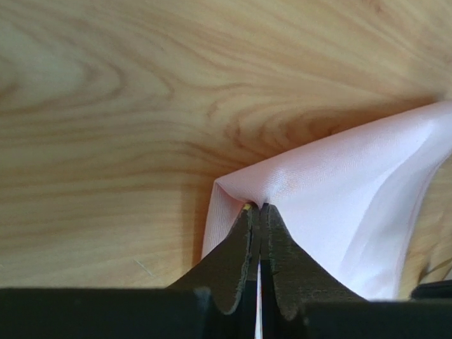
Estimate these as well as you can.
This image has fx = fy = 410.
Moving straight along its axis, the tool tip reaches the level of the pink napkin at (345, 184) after 2.5 inches.
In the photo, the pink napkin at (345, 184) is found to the right of the gripper.
